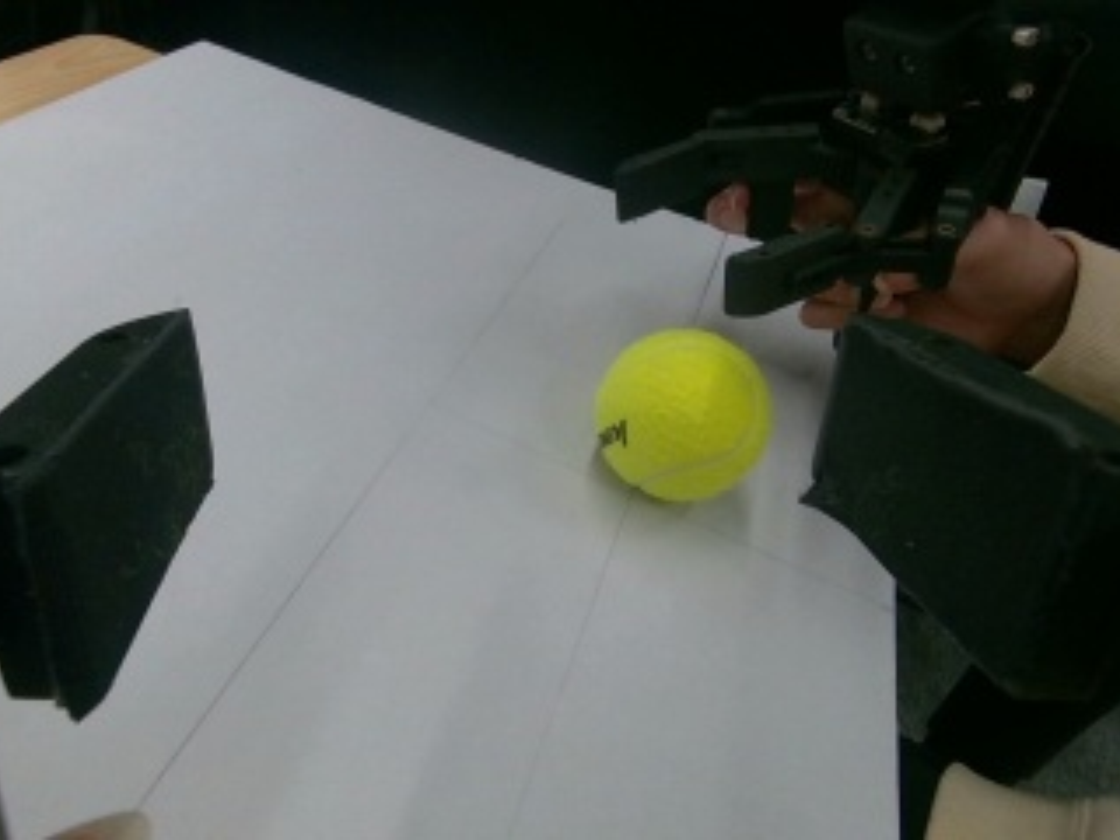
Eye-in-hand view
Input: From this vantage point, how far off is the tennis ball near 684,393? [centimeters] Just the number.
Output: 26.6
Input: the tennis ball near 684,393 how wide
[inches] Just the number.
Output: 2.4
